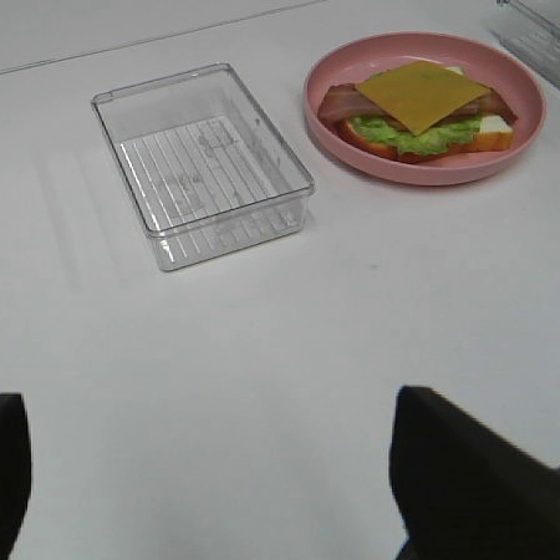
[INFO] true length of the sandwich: 16 centimeters
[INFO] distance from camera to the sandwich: 53 centimeters
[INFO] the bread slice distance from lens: 53 centimeters
